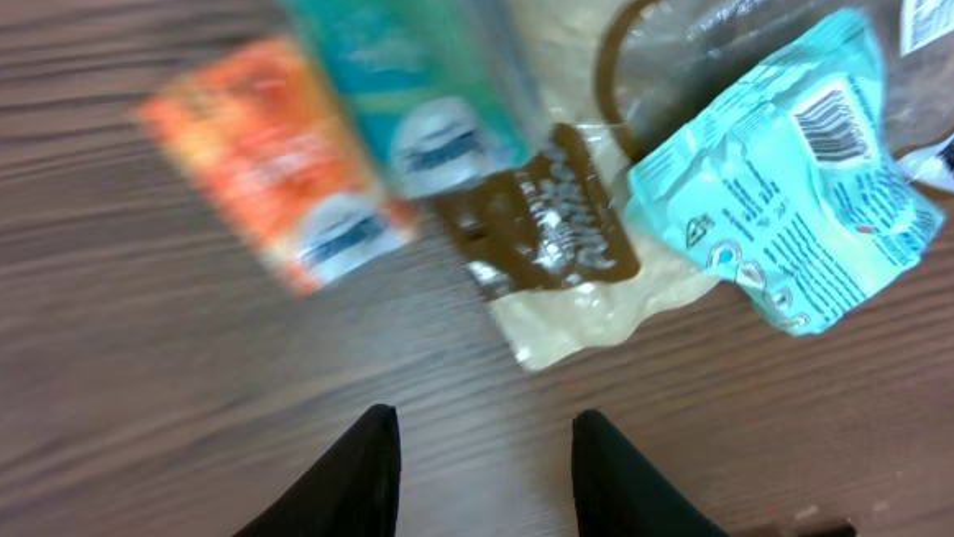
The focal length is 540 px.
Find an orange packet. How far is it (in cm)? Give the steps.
Location: (283, 160)
Edges: (209, 66), (344, 274)
Apparent size = sqrt((344 - 209)^2 + (274 - 66)^2) = 248 px
True size: about 7.3 cm
Depth = focal length * true size / apparent size = 540 * 7.3 / 248 = 15.9 cm
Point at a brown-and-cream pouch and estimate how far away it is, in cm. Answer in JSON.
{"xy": [544, 242], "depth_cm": 19.0}
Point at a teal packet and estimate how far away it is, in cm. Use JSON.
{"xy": [414, 59], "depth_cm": 13.7}
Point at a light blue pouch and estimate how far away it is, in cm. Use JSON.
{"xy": [792, 192], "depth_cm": 16.2}
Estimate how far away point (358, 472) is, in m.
0.070
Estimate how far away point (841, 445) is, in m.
0.296
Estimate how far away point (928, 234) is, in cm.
18.5
